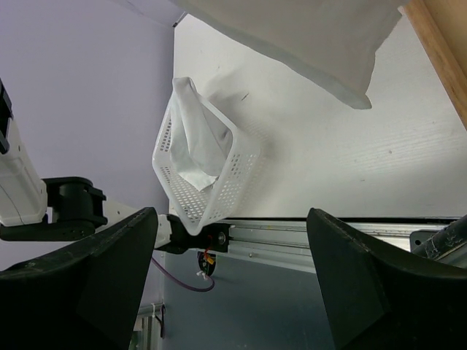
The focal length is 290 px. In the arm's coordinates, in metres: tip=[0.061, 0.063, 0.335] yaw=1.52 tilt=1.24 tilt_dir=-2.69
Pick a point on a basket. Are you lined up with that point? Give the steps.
Basket: pixel (209, 208)
Going straight down, the gripper lands at: (452, 207)
Error right in the image ~ -0.374 m
Error up in the image ~ -0.003 m
Image right, in the arm's axes = (cos(yaw), sin(yaw)) = (cos(1.52), sin(1.52)) = (0.051, 0.999)
Image up, in the arm's axes = (-sin(yaw), cos(yaw)) = (-0.999, 0.051)
Move = error right * image right + error up * image up = -0.374 * (0.051, 0.999) + (-0.003) * (-0.999, 0.051) = (-0.016, -0.374) m
Target = tip + move = (0.061, 0.063) + (-0.016, -0.374) = (0.045, -0.311) m
Length of the move = sqrt((-0.016)**2 + (-0.374)**2) = 0.374 m
Lined up (within 0.02 m)? 0.374 >= 0.02, so no
